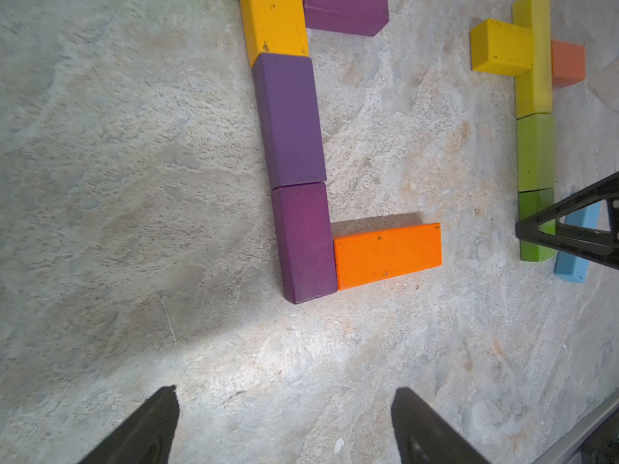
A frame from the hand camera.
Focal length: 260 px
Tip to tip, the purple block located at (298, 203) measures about 5.7 cm.
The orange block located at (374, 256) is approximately 2.8 cm in width.
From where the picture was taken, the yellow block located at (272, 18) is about 12.5 cm away.
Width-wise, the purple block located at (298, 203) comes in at 3.0 cm.
